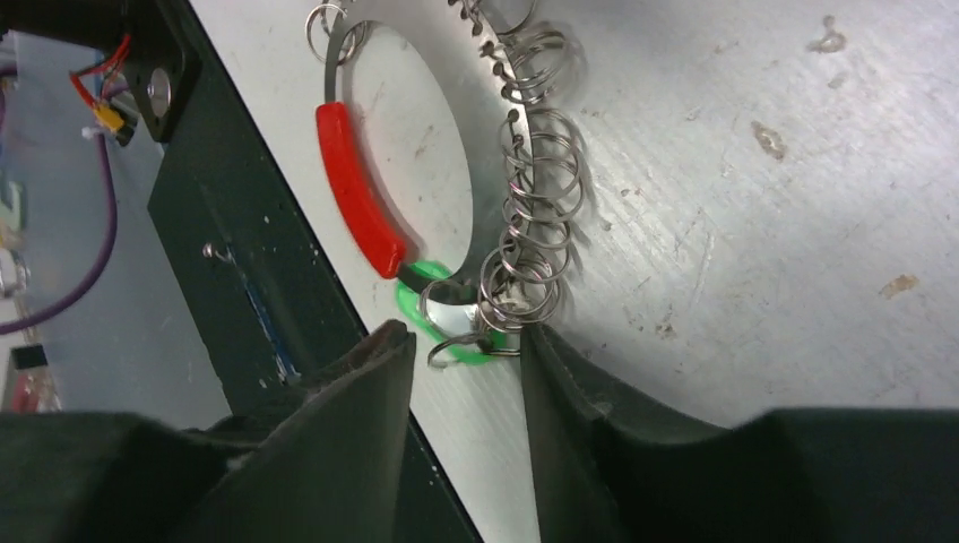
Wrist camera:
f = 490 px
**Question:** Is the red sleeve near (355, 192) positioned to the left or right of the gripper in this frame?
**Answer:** left

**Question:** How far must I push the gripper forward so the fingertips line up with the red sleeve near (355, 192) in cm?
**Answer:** 7 centimetres

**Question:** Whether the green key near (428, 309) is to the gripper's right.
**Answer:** no

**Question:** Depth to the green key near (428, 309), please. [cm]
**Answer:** 18 centimetres

